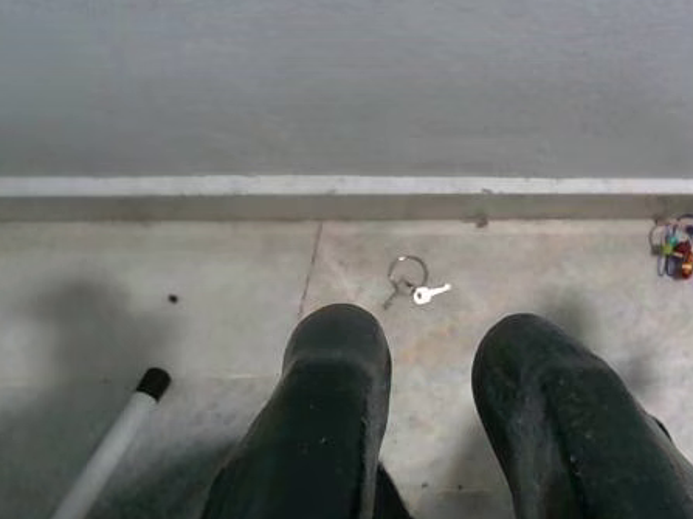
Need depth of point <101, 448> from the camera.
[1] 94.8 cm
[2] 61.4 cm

2

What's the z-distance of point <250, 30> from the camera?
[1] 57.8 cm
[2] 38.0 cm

2

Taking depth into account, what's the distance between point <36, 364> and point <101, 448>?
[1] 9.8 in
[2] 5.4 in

2

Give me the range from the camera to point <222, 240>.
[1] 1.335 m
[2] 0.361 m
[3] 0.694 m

3

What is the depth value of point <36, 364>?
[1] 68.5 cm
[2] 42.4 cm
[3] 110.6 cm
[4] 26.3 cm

1

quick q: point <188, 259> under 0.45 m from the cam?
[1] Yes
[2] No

2

